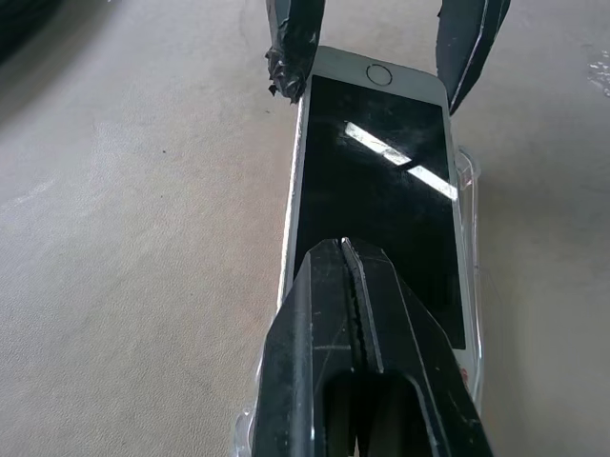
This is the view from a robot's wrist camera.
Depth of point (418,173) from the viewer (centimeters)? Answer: 12.2
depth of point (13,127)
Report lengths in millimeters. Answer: 140
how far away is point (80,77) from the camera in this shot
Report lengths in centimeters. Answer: 15.8
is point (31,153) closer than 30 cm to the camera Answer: Yep.
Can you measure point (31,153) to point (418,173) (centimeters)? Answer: 13.7
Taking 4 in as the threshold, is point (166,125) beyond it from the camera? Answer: Yep.
